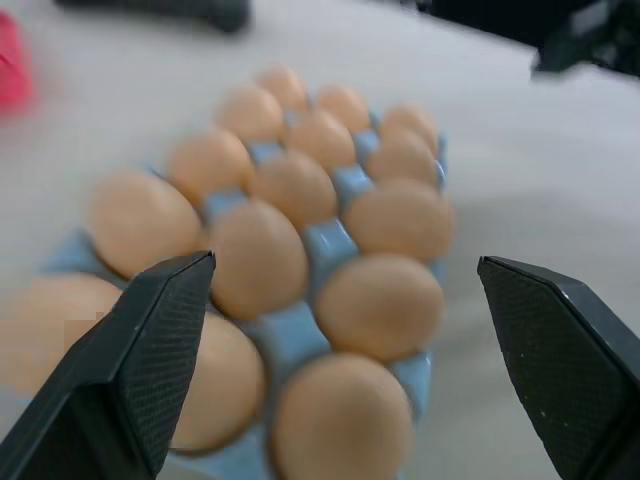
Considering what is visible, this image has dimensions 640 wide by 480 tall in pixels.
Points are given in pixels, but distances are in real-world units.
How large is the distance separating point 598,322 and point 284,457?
8.8 centimetres

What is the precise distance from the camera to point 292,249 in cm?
15.6

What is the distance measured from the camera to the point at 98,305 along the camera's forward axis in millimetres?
125

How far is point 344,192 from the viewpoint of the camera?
8.03 inches

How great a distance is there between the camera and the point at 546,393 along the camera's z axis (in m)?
0.073

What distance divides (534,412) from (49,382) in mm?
85

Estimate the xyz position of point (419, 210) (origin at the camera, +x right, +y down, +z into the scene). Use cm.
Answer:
(4.5, -1.4, 17.7)

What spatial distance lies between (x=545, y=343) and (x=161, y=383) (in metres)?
0.070

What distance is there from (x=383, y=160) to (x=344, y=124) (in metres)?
0.054

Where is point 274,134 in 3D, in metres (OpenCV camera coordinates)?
(-0.028, -0.066, 0.245)

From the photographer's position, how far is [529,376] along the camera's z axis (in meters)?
0.079

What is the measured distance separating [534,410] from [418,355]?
0.224 ft

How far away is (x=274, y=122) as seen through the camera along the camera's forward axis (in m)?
0.247

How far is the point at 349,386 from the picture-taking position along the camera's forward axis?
115 millimetres

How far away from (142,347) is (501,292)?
7.8 cm

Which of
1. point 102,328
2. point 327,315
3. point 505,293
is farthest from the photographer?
point 327,315

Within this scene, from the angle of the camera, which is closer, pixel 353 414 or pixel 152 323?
pixel 152 323

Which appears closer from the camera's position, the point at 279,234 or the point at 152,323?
the point at 152,323

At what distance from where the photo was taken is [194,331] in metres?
0.088

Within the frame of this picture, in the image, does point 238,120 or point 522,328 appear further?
point 238,120

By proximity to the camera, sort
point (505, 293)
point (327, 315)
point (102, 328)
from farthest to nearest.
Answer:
point (327, 315), point (505, 293), point (102, 328)

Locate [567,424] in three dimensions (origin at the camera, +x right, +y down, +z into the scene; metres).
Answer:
(0.043, 0.032, 0.067)

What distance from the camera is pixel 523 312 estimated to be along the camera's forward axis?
0.082 m
